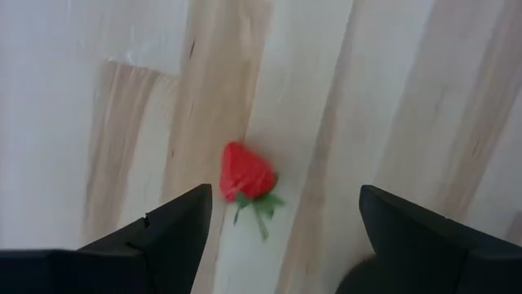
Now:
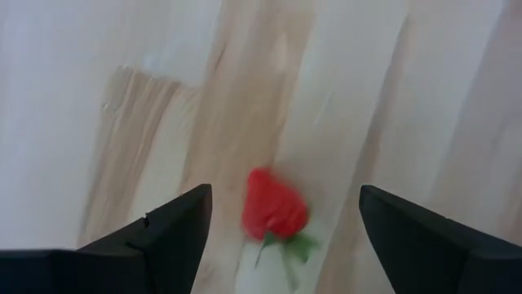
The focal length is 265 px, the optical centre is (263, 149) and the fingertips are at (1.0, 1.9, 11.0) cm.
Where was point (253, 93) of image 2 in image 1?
[223, 78]
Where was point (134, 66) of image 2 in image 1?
[118, 59]
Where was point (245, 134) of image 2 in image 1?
[219, 113]
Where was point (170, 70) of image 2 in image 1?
[149, 62]
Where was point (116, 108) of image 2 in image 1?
[106, 96]
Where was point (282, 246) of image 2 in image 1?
[255, 205]
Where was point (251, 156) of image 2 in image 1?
[225, 132]
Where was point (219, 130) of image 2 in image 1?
[197, 111]
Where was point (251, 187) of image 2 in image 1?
[226, 157]
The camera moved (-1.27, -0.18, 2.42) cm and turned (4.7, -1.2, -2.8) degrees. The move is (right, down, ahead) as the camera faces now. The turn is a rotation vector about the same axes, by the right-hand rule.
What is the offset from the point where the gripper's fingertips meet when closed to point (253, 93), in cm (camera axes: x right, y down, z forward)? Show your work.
Match in image 1: (223, 78)
Lens distortion: small
Without the rotation = (223, 78) rotated by (-4.7, 1.2, 2.8) degrees = (232, 99)
Shift in x = 232 - 253 = -21 px
Pixels from centre = 232 - 263 = -31 px
Depth = (focal length * move right - pixels from centre * move ahead) / shift = (265 * (-1.27) - (-31) * 2.42) / (-21) = (-336.55 - (-75.02)) / (-21) = -261.53 / (-21) = 12.5 cm
Right of the camera = (x - centre x) * depth / focal length = (253 - 263) * 12.5 / 265 = -0.5 cm
Down from the camera = (y - centre y) * depth / focal length = (93 - 149) * 12.5 / 265 = -2.6 cm
From the fingertips = (right, down, depth) - fingertips = (-0.5, -2.6, 12.5) - (1.0, 1.9, 11.0) = (-1.5, -4.5, 1.5) cm
Would closing now pinch that exact spot? no
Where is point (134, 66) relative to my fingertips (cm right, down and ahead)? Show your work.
Match in image 1: (118, 59)
Lens distortion: small
Without the rotation = (118, 59) rotated by (-4.7, 1.2, 2.8) degrees = (132, 77)
Shift in y = 77 - 66 = 11 px
Pixels from centre = 77 - 149 = -72 px
Depth = (focal length * move down - pixels from centre * move ahead) / shift = (265 * (-0.18) - (-72) * 2.42) / 11 = (-47.7 - (-174.24)) / 11 = 126.54 / 11 = 11.5 cm
Right of the camera = (x - centre x) * depth / focal length = (134 - 263) * 11.5 / 265 = -5.6 cm
Down from the camera = (y - centre y) * depth / focal length = (66 - 149) * 11.5 / 265 = -3.6 cm
From the fingertips = (right, down, depth) - fingertips = (-5.6, -3.6, 11.5) - (1.0, 1.9, 11.0) = (-6.6, -5.5, 0.5) cm
Would closing now pinch that exact spot? no
